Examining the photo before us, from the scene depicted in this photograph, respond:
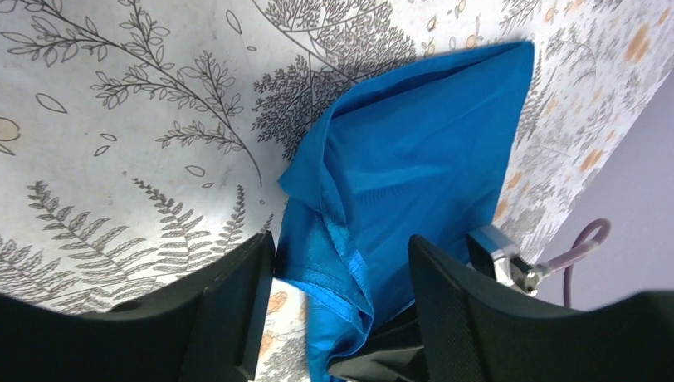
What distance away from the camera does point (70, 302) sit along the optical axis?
0.143 metres

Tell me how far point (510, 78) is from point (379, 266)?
156mm

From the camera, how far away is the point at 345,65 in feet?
0.542

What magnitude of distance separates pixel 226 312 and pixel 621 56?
18.88 inches

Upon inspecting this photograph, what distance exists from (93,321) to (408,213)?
21.8cm

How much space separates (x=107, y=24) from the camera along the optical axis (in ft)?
0.346

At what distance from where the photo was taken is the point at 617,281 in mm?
618

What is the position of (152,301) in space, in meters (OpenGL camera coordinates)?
(-0.039, -0.024, -0.076)

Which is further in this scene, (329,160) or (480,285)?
(329,160)

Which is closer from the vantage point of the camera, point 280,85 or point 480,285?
point 480,285

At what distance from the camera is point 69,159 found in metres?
0.117

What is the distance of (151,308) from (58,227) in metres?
0.084

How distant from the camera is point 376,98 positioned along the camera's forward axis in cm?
18.4

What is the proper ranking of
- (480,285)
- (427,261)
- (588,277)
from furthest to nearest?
(588,277) → (427,261) → (480,285)

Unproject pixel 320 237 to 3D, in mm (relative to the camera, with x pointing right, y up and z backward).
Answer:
(-6, -19, -144)

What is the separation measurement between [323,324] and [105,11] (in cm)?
22.0

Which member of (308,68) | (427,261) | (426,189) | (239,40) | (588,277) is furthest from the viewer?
(588,277)

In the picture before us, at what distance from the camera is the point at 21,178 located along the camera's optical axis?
11.2cm

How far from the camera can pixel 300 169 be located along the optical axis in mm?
153

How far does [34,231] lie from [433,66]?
0.635 ft

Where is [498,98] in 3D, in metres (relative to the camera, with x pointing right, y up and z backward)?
(0.109, 0.062, -0.237)

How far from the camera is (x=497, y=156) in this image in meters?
0.276

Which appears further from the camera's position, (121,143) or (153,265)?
(153,265)
